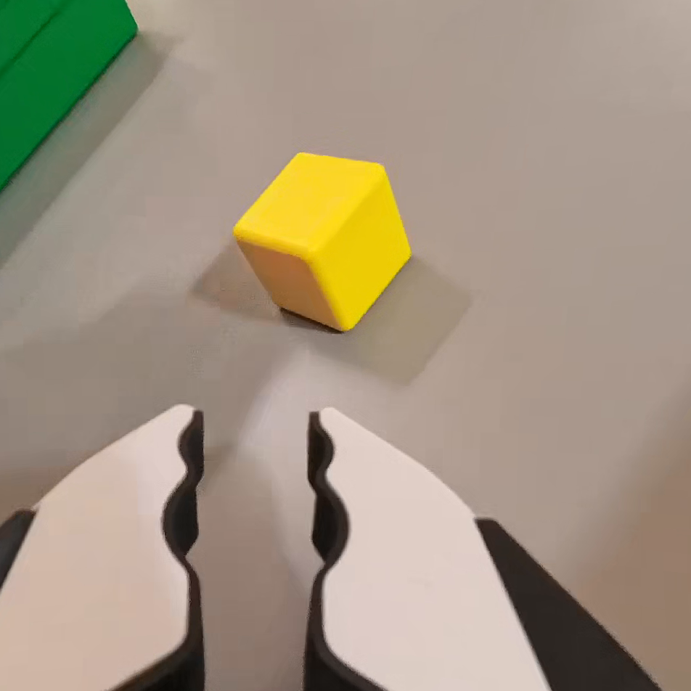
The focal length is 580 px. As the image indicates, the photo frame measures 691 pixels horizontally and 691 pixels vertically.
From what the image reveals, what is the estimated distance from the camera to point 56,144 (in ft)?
1.46

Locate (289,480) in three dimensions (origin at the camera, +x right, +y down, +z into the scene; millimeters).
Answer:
(-20, 47, 191)

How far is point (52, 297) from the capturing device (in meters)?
0.32

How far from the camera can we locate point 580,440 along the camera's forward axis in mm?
169

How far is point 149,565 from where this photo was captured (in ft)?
0.25

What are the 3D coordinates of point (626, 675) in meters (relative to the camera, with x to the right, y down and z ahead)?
(0.033, 0.041, 0.071)

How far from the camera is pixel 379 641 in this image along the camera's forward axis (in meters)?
0.07

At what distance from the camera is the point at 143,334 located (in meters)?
0.27

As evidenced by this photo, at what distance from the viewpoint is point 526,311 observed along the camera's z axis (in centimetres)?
20.3

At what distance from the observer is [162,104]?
1.344 feet

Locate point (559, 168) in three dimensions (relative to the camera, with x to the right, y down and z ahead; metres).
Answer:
(0.073, -0.059, 0.238)

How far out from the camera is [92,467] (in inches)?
3.83
